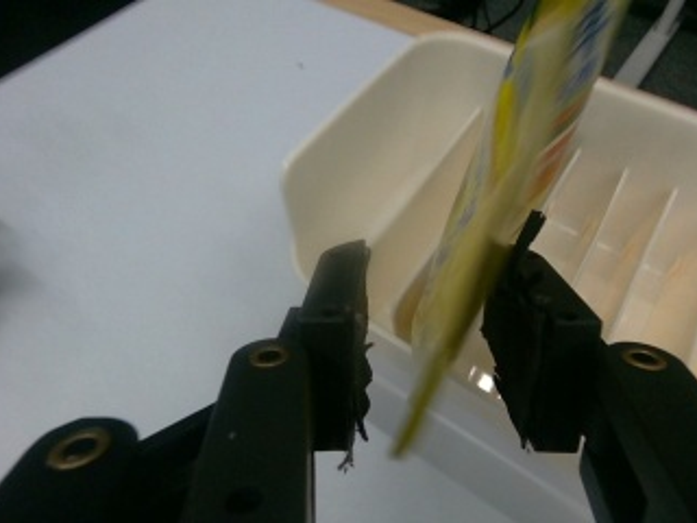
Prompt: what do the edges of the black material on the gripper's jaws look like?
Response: they look ragged and torn, with frayed bits hanging off.

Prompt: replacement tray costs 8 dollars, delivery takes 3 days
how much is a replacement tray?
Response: 8 dollars

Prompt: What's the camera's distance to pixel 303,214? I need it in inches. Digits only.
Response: 8.2

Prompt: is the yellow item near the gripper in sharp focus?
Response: no, it looks blurry.

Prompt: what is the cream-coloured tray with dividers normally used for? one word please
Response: storage

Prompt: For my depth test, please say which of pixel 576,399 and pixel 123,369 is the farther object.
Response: pixel 123,369

